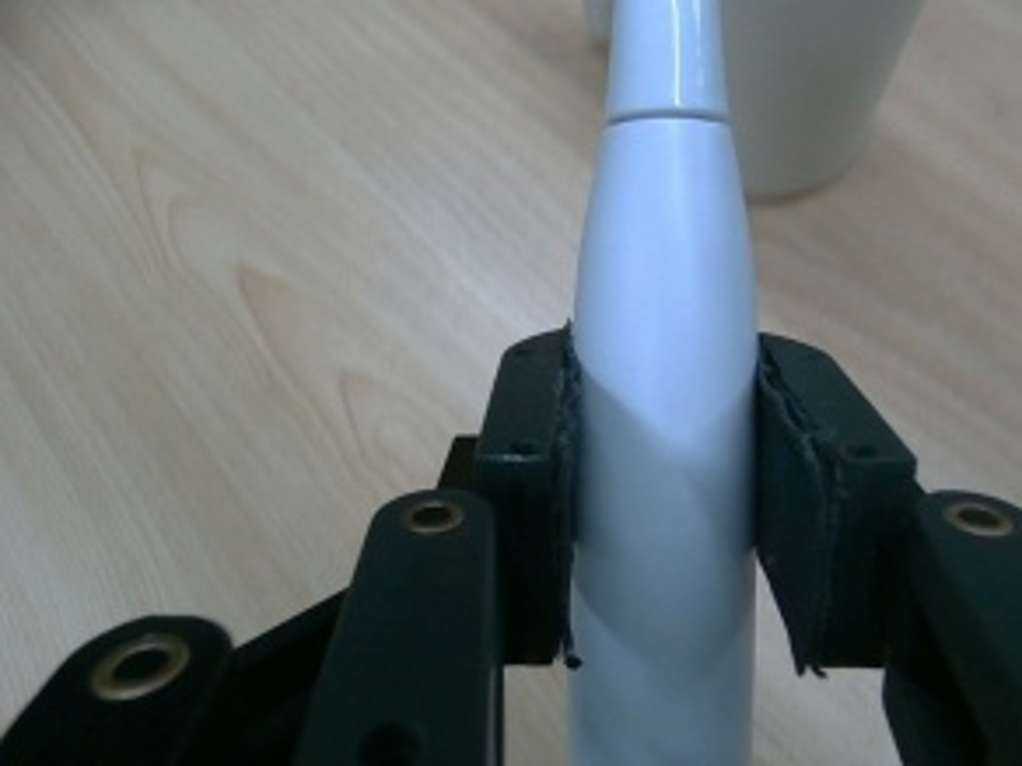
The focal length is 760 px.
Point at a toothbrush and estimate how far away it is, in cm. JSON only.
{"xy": [663, 383], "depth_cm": 8.8}
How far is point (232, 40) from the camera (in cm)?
29.6
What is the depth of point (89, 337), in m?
0.245
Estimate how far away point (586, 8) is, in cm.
27.0
